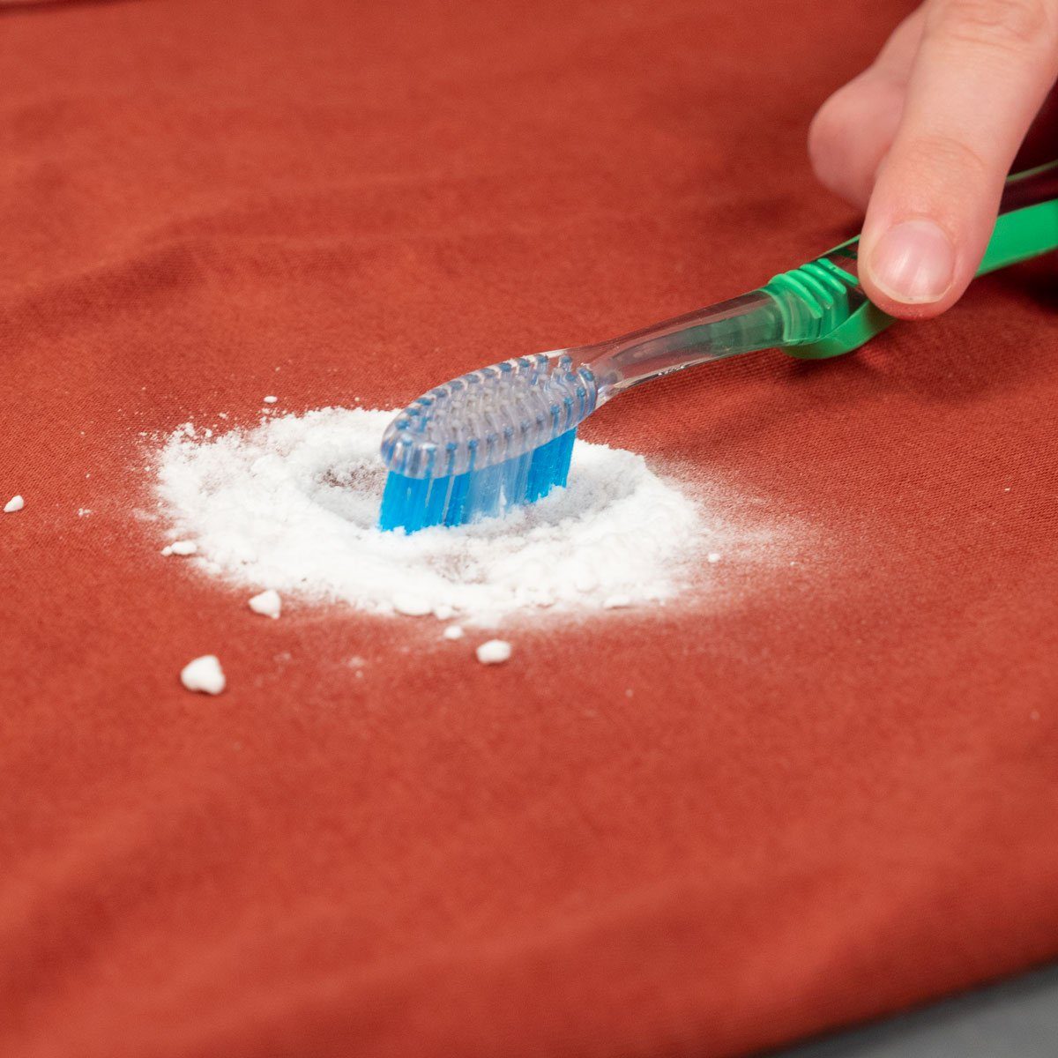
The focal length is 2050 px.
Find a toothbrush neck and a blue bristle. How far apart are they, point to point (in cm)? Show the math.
Toothbrush neck: at (686, 343), depth ~ 29.6 cm
Blue bristle: at (476, 488), depth ~ 28.0 cm
Gap in the image plane ~ 3.7 cm
Depth gap = 29.6 - 28.0 = 1.6 cm
Distance = sqrt(gap in the image plane**2 + depth gap**2) = sqrt(3.7**2 + 1.6**2) = 4.0 cm
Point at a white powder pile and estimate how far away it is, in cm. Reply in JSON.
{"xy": [441, 573], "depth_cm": 27.4}
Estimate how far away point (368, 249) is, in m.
0.348
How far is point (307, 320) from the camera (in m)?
0.330
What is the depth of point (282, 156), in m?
0.383
